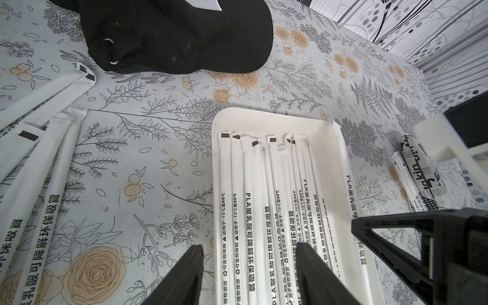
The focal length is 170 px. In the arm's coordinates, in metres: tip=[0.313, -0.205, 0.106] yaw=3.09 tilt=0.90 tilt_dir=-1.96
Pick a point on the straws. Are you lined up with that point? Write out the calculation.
Straws: pixel (264, 198)
Spot straight below the gripper: (212, 238)
Gap right in the picture ≈ 0.058 m
Gap up in the picture ≈ 0.039 m
Picture right, in the arm's axes = (cos(yaw), sin(yaw)) = (cos(3.09), sin(3.09)) = (-0.999, 0.052)
Picture up, in the arm's axes = (-sin(yaw), cos(yaw)) = (-0.052, -0.999)
Move = gap right · picture right + gap up · picture up = 0.058 · (-0.999, 0.052) + 0.039 · (-0.052, -0.999) = (-0.060, -0.036) m
Target = tip + move = (0.313, -0.205) + (-0.060, -0.036) = (0.253, -0.241) m
Length of the move = √((-0.060)² + (-0.036)²) = 0.070 m
Lined up (within 0.02 m)? 0.070 ≥ 0.02, so no
